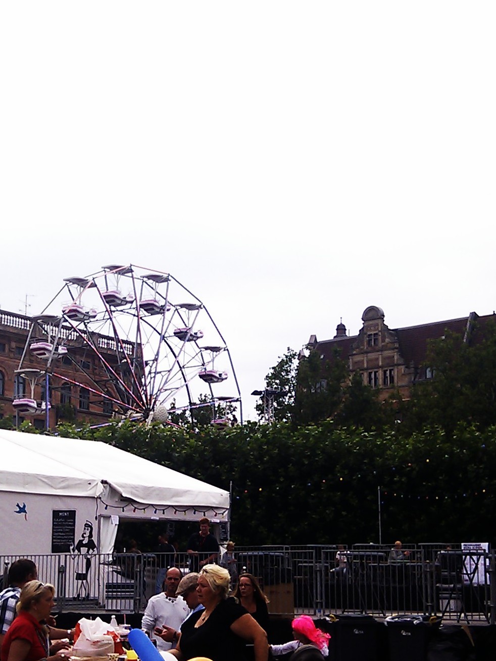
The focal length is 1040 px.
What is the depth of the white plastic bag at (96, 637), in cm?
771.5
